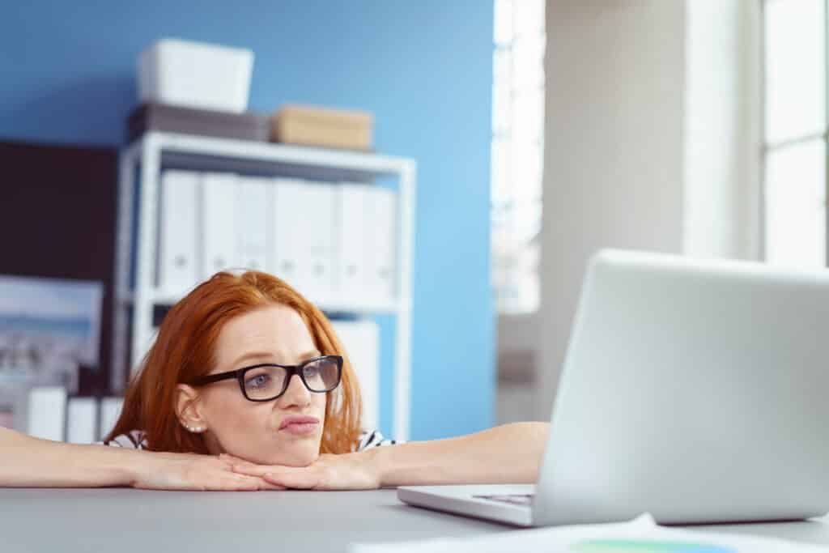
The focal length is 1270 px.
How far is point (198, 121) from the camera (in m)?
3.397
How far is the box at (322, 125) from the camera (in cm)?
355.6
